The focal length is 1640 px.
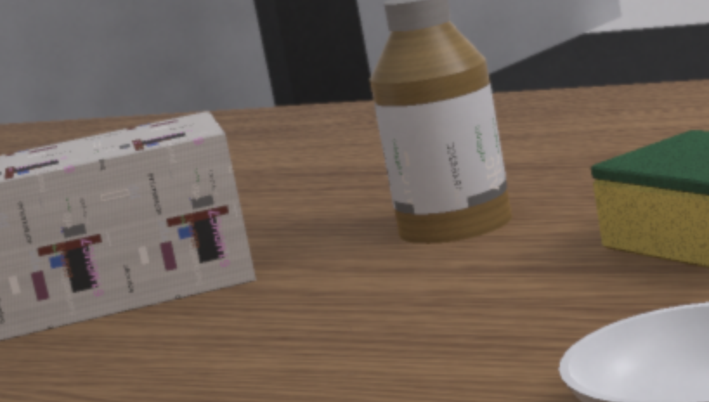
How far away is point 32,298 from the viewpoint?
75.0 centimetres

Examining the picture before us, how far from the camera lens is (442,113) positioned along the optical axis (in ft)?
2.481

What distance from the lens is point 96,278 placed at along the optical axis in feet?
2.473

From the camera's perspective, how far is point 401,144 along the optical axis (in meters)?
0.767

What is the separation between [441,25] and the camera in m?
0.764

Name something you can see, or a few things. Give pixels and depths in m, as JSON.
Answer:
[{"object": "bowl", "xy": [701, 366], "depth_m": 0.547}, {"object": "box", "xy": [103, 224], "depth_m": 0.749}, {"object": "bottle", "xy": [437, 125], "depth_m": 0.757}]

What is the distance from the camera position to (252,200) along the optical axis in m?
0.932
